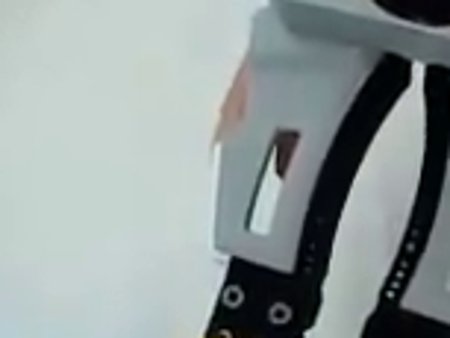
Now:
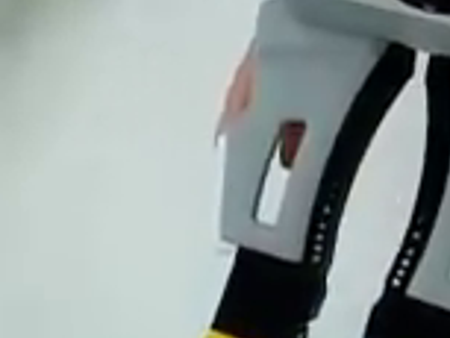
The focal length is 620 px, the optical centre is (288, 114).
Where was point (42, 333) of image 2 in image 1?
[10, 256]
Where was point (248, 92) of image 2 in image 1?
moved
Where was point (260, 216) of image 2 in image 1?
moved
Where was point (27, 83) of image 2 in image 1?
out of view
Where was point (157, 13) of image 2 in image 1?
out of view
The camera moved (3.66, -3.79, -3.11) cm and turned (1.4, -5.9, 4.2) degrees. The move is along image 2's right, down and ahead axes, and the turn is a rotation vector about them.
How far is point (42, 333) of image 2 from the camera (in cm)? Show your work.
In image 1: (10, 256)
Lens distortion: too large to triangulate
Estimated depth ≈ 29.9 cm
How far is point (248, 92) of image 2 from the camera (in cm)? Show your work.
In image 1: it moved, so can't triangulate
Estimated depth ≈ 16.0 cm
